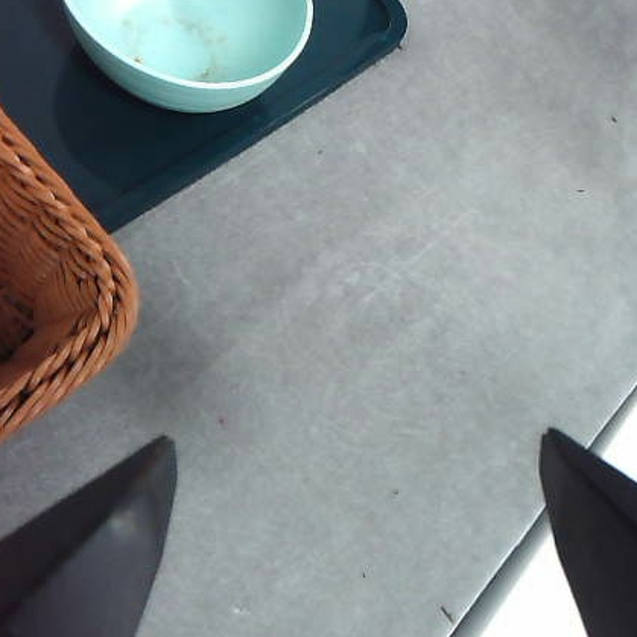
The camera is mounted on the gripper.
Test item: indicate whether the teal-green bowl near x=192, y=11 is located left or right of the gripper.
left
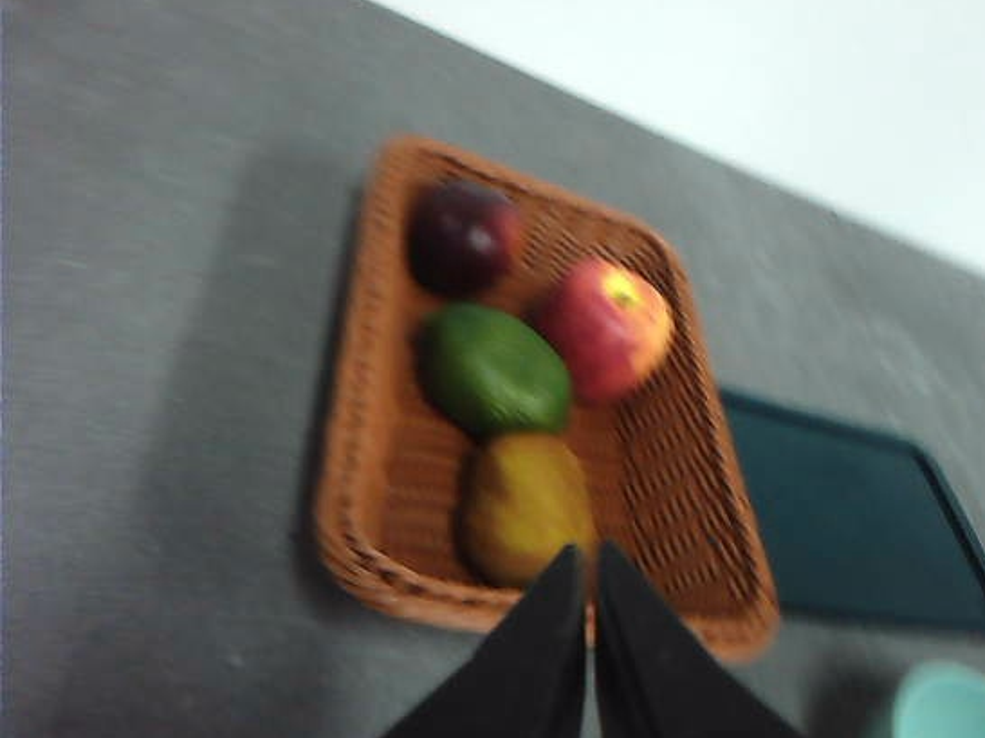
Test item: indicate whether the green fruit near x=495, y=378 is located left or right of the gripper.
left
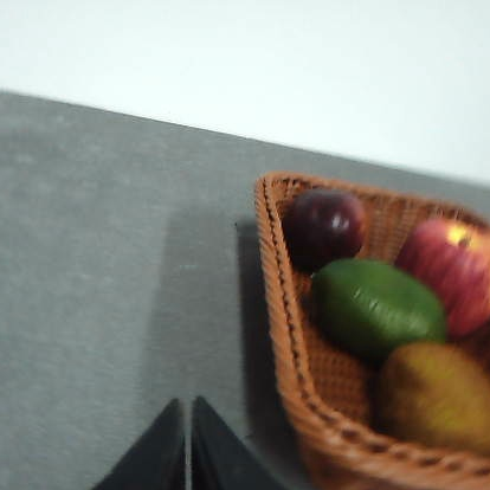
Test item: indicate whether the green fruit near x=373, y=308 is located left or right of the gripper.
right
